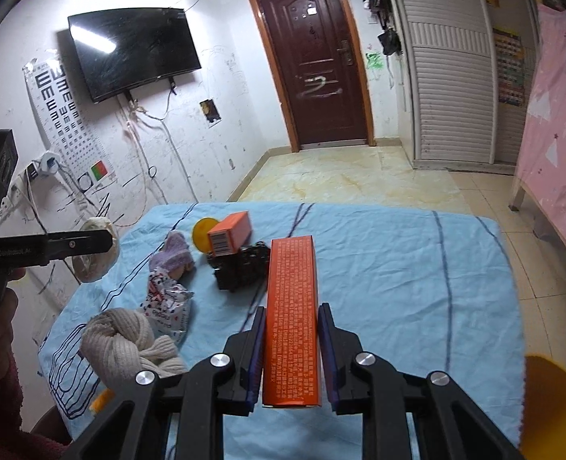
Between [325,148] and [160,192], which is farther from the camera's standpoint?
[325,148]

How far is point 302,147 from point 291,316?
2.752 meters

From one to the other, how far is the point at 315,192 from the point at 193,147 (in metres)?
0.966

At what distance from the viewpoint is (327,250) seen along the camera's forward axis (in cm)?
24.8

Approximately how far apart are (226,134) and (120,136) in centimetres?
106.4

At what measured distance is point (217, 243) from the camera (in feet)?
0.729

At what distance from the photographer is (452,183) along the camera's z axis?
1568 mm

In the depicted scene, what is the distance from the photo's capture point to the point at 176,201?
4.611ft

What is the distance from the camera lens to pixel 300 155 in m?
2.558

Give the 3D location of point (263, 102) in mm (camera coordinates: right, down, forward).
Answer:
(-212, -1370, 2402)

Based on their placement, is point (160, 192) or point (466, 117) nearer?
point (160, 192)

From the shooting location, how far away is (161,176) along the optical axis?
4.220 ft

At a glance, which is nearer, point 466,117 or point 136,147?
point 136,147

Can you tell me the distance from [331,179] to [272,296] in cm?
196.5

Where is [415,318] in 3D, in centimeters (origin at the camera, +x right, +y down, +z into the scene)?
(10.3, 6.7, 16.4)

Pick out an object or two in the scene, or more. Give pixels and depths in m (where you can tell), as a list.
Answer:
- yellow bin (552, 416)
- long orange carton (292, 320): 0.105 m

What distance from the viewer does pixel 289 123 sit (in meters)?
2.482

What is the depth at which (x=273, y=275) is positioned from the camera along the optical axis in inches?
4.92
